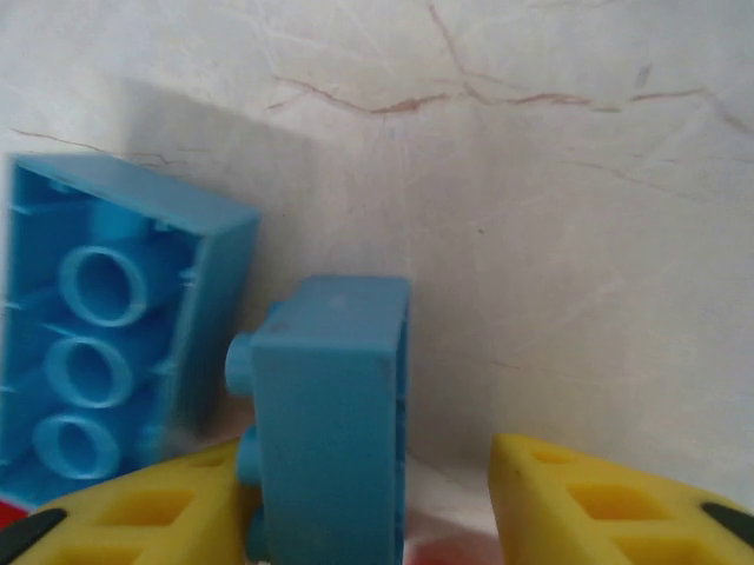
To shove the upturned blue brick at <105, 353> toward the middle of the image, which side of it do you press on, right or left?
Left
Tapping the upturned blue brick at <105, 353> on its left edge sends it which way, toward the centre or away from the centre of the image?
Toward the centre
